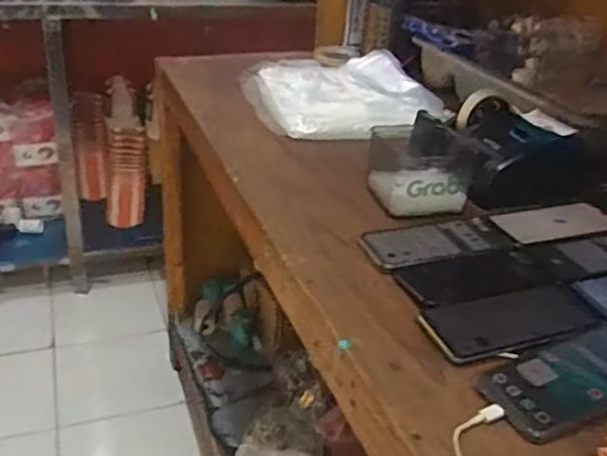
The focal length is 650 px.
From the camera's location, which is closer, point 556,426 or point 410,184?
point 556,426

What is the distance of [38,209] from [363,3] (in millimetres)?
1189

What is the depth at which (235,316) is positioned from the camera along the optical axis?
1558 mm

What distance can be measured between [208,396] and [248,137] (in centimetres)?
65.7

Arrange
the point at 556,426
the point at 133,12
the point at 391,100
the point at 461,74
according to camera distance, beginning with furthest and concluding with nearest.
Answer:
the point at 133,12 → the point at 461,74 → the point at 391,100 → the point at 556,426

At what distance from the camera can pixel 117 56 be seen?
7.068 feet

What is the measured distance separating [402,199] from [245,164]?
24.7cm

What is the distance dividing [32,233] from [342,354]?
1635 mm

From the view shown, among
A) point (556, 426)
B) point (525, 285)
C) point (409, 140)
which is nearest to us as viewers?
point (556, 426)

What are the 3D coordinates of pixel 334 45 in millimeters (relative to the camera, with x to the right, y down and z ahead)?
(68, -398, 1431)

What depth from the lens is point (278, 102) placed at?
1.130 m

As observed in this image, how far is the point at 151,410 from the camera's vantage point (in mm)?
1611

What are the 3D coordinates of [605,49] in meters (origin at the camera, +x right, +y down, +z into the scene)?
(0.496, -0.293, 1.075)

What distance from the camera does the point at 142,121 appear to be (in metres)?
2.229

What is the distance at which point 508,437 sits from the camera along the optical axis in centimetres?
51.4

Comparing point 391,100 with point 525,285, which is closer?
point 525,285

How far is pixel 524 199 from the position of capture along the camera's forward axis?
84.2cm

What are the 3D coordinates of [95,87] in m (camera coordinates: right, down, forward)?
(-0.685, -0.460, 2.153)

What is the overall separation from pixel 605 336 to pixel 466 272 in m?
0.155

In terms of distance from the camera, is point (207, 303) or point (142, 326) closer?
point (207, 303)

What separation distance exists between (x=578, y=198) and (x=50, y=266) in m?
1.518

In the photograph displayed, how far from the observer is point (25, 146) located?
190.2 centimetres

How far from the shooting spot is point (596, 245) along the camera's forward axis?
0.756 meters
